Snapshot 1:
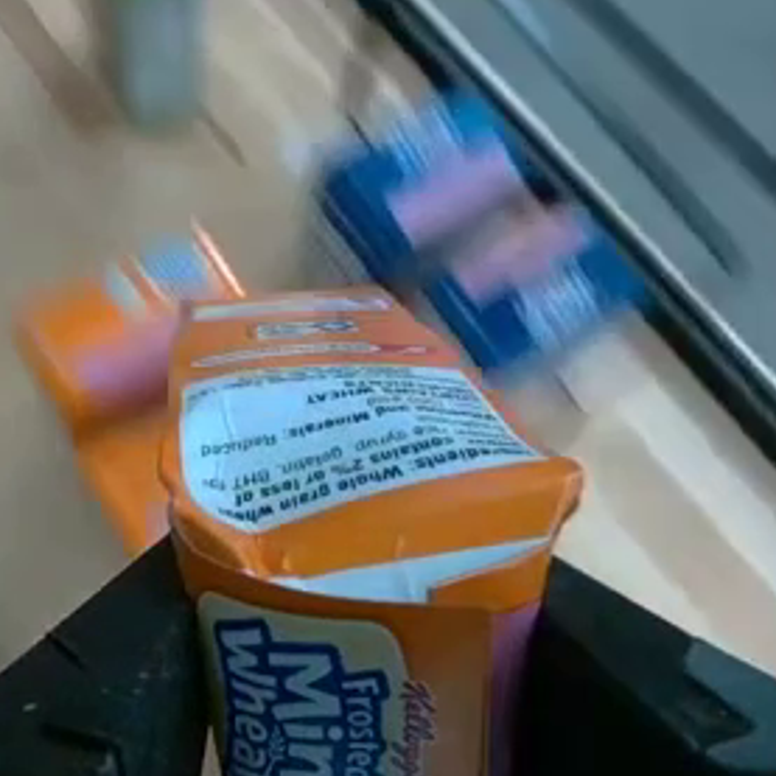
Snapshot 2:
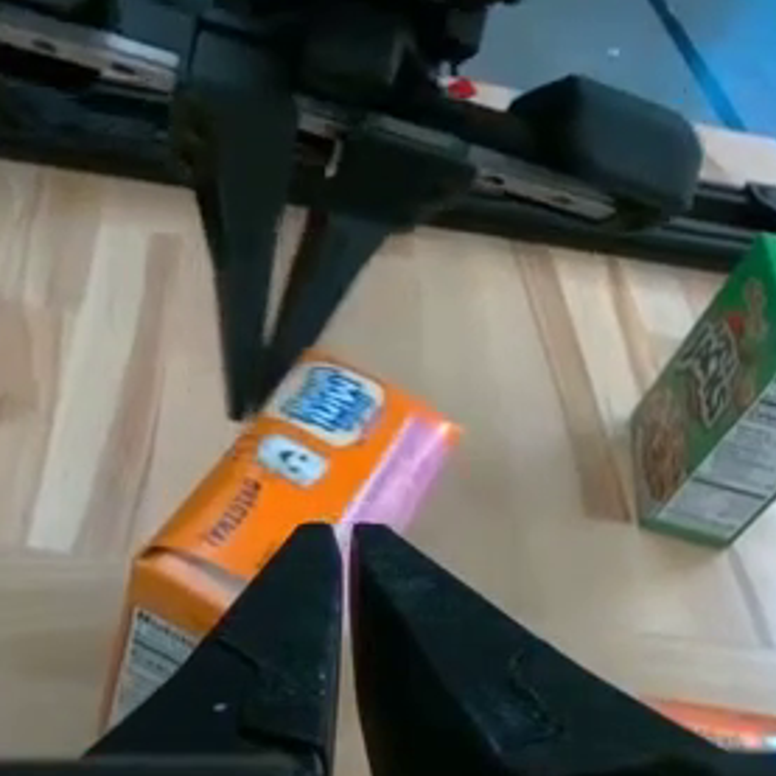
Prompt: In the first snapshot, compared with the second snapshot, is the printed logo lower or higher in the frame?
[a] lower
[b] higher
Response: a

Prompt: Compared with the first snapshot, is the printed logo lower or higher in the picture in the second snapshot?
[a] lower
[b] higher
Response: b

